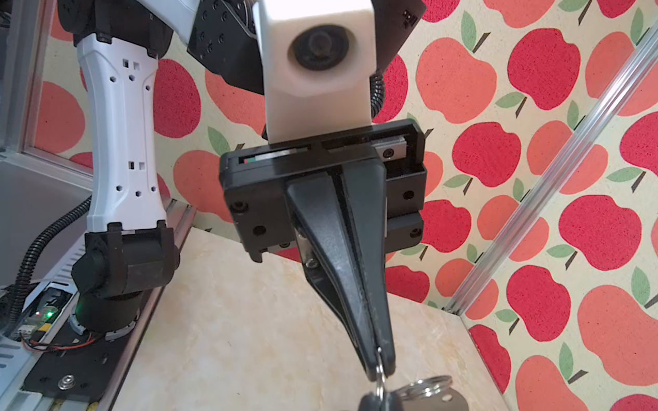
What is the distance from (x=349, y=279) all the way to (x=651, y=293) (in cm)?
72.9

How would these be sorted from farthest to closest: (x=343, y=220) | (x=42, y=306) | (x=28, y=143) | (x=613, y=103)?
1. (x=613, y=103)
2. (x=28, y=143)
3. (x=42, y=306)
4. (x=343, y=220)

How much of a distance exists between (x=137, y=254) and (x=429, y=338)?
2.012ft

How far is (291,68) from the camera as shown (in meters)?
0.11

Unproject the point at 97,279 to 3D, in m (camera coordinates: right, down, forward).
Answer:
(-0.232, 0.071, 0.393)

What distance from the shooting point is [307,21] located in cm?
9.9

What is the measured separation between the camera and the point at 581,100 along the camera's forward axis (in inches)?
29.29

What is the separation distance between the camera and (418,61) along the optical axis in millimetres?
678

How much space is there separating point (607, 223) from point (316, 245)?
2.623 feet

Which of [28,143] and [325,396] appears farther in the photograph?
[28,143]

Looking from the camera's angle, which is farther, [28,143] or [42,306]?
[28,143]

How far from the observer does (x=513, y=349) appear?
0.77 metres

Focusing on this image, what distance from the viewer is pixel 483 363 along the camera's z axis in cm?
80.5

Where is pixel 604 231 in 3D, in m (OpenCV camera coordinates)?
(0.592, 0.052, 0.666)

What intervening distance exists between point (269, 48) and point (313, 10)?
17 mm

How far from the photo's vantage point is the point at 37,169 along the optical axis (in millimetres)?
664

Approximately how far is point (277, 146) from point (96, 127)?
0.33m

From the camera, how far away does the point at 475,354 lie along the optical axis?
31.43 inches

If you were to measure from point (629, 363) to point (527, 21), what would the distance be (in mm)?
642

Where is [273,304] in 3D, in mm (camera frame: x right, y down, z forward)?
(-94, 169, 647)

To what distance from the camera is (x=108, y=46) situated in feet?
1.30

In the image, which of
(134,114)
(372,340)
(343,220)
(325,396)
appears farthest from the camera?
(325,396)

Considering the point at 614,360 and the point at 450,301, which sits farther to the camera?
the point at 450,301
